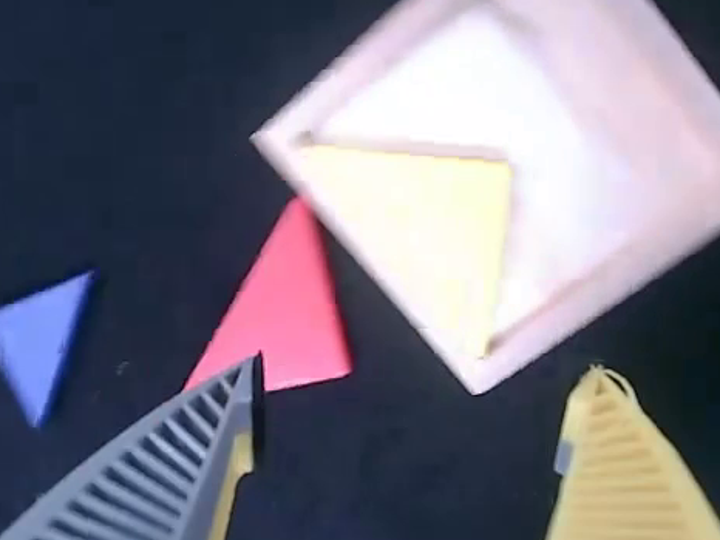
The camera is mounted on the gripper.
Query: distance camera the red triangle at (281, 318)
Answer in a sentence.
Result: The distance from the camera to the red triangle at (281, 318) comes out to 0.255 meters.
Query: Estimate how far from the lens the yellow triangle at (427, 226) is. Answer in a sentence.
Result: The yellow triangle at (427, 226) lies at roughly 0.242 meters from the camera.
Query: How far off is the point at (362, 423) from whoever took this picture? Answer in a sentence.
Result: The range from the camera to the point at (362, 423) is 0.267 meters.
